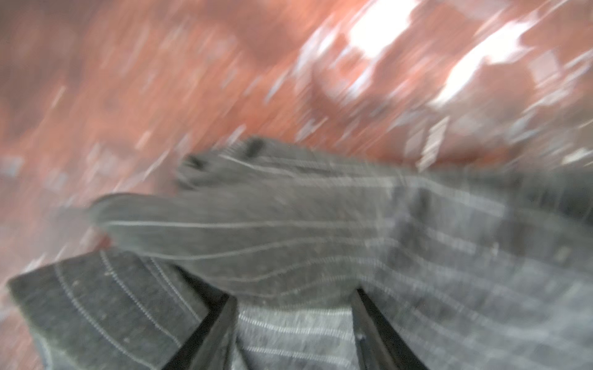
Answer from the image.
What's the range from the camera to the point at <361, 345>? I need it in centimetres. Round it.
8 centimetres
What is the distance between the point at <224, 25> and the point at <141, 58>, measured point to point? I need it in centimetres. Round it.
3 centimetres
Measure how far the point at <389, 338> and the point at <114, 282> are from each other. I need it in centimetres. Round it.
11 centimetres
